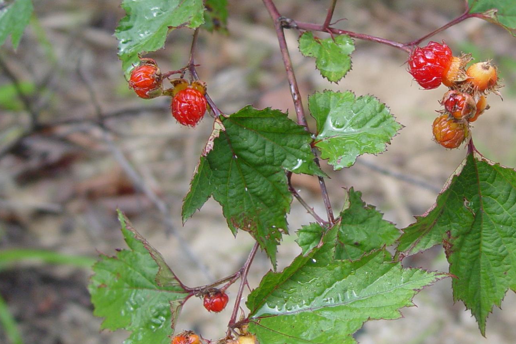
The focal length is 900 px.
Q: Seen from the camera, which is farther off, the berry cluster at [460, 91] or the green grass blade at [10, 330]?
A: green grass blade
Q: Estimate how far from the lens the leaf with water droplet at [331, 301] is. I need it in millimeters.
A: 210
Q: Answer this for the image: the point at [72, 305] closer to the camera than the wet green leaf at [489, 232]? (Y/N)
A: N.
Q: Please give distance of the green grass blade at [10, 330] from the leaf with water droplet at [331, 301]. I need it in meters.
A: 0.266
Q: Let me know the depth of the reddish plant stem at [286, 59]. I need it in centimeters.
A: 21.4
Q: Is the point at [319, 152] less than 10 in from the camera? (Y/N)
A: Y.
